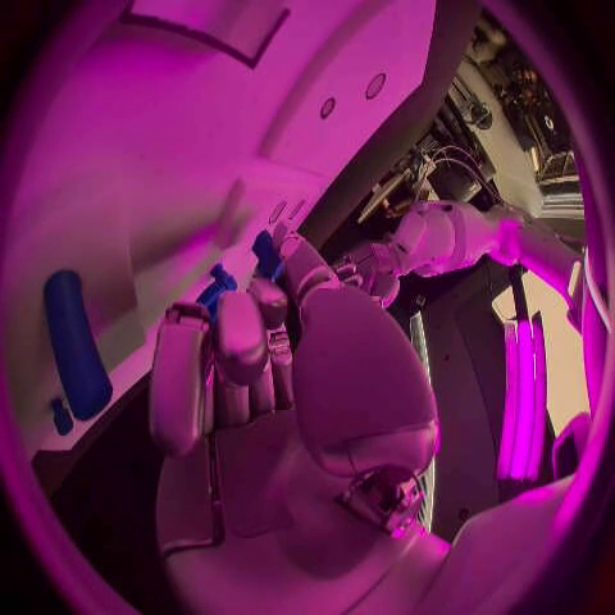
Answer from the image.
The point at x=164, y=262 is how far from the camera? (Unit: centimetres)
8.7 centimetres
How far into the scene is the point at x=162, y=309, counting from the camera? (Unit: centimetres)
11.9 centimetres
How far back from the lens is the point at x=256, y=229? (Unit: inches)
5.9 inches
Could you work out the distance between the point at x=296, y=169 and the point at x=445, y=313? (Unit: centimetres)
293.2 centimetres
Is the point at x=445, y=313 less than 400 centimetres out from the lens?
Yes
